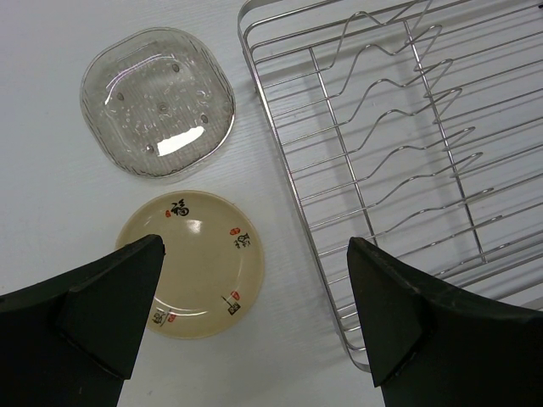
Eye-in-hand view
Query: Can you tell how far the cream-yellow plate at x=212, y=275 is from the camera?
a. 747 mm
b. 351 mm
Result: b.
Query: If the hand keeps moving straight where it points, how far until the fingertips are level with the translucent plate at x=159, y=105?
a. 483 mm
b. 327 mm
c. 221 mm
d. 713 mm
Result: c.
Query: The gripper needs to line up with the cream-yellow plate at x=212, y=275; what side-to-side move does that take?
a. left 51 mm
b. right 51 mm
Result: a.
Query: Is the translucent plate at x=159, y=105 leftward or rightward of the gripper?
a. left
b. right
Result: a.
